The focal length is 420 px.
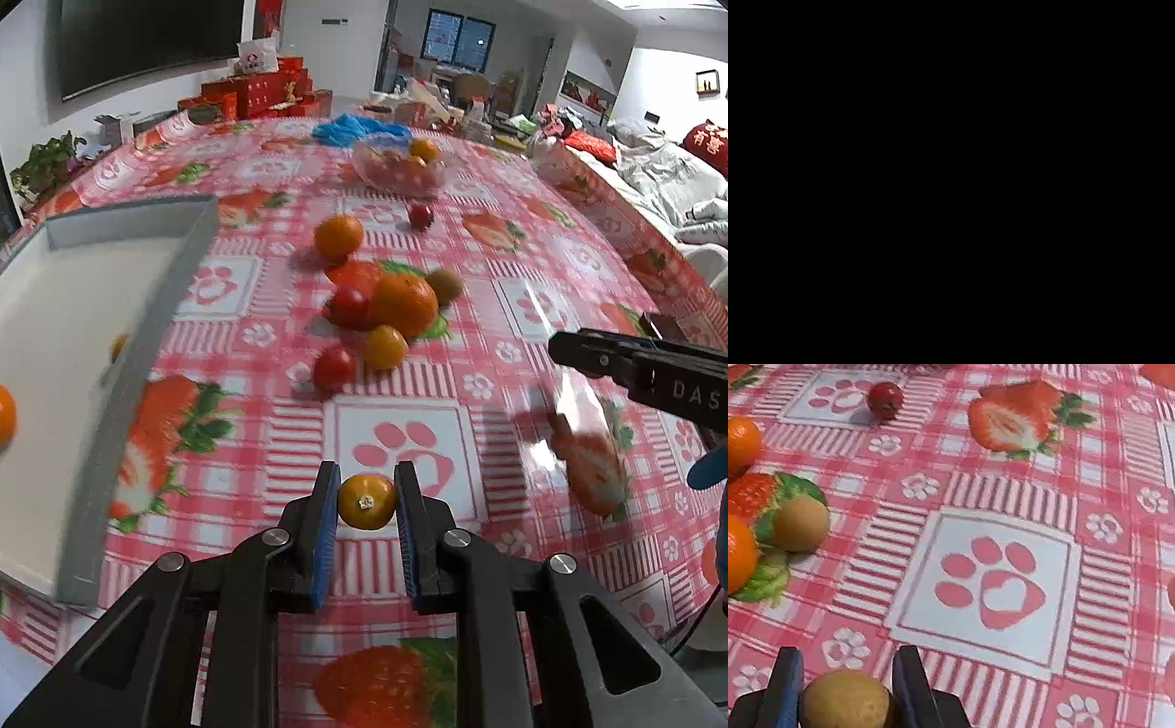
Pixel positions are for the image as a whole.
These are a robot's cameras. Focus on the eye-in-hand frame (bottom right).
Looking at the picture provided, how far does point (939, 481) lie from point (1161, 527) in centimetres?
12.2

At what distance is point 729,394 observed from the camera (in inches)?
11.34

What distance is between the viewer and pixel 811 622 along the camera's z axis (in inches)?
6.70

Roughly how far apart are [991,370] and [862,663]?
0.229 meters

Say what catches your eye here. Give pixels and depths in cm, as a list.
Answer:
- brown round fruit (848, 717): 9.6 cm
- lone red tomato (885, 399): 24.2 cm

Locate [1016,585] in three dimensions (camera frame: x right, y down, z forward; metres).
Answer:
(0.029, 0.017, 0.182)

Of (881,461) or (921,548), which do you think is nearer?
(921,548)

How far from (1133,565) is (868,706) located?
144mm

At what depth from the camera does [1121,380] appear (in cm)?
28.8

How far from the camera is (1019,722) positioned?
14.7cm

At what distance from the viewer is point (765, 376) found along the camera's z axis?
0.300 m

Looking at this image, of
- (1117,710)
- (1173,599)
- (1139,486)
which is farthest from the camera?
(1139,486)

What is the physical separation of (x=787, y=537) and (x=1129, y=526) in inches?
6.64

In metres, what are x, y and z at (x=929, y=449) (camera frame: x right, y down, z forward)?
(-0.012, -0.055, 0.237)

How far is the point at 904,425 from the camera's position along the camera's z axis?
25.2cm

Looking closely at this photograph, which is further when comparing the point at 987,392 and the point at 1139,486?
the point at 987,392

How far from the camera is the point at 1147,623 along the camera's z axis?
0.171m

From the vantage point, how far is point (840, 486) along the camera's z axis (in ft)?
0.719
